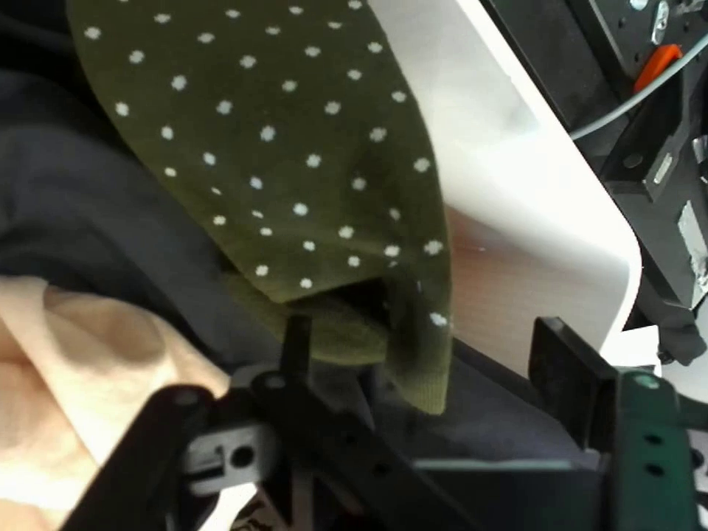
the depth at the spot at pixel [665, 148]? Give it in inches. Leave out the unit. 11.3
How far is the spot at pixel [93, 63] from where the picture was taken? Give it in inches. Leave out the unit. 5.7
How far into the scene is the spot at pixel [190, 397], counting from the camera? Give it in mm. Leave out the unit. 110
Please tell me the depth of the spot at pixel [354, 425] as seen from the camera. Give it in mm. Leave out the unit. 98
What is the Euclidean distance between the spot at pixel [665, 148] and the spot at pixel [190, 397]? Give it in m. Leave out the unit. 0.277
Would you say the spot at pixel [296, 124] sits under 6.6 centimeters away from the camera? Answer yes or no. No
